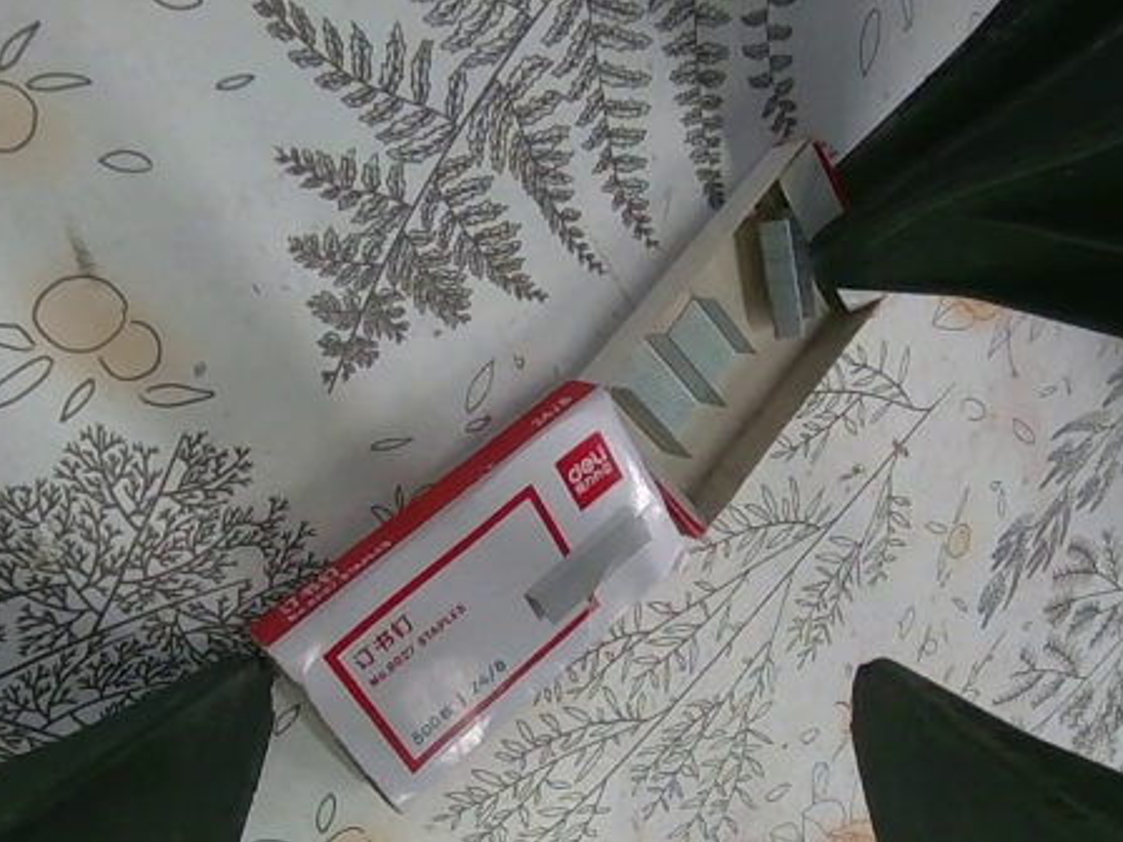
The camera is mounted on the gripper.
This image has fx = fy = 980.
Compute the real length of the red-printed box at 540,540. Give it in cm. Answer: 6.8 centimetres
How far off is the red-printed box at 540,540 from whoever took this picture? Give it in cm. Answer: 16.2 centimetres
